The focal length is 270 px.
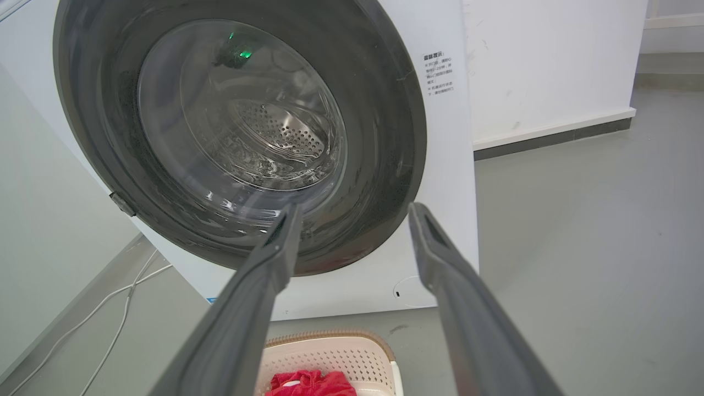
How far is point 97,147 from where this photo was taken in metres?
0.39

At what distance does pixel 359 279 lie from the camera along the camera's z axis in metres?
0.55

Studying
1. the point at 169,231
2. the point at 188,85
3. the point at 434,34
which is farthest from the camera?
the point at 169,231

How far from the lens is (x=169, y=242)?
52.8cm

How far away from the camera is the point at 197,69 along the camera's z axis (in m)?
0.36

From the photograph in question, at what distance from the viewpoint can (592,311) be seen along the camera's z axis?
0.50 m

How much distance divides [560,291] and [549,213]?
0.24 m

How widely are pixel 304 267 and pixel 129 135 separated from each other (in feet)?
1.08

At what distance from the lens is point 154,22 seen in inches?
11.60

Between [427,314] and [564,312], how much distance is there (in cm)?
26.3

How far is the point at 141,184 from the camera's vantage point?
42.3cm

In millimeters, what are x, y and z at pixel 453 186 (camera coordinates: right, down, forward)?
(150, -11, 393)

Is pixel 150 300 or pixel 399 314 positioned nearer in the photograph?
pixel 399 314

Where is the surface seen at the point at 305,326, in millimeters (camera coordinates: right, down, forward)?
(-109, 326, 667)

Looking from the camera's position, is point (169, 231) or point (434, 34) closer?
point (434, 34)

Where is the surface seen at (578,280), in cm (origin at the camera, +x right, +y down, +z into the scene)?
(47.8, 18.1, 55.0)

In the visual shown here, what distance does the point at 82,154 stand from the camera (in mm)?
422

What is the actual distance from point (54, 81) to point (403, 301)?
68.6 centimetres

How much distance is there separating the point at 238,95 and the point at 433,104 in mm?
271

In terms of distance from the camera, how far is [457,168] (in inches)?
14.73

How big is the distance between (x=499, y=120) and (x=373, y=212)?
0.77 m

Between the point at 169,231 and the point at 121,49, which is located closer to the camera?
the point at 121,49

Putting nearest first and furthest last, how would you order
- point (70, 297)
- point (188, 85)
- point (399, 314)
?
point (188, 85), point (399, 314), point (70, 297)
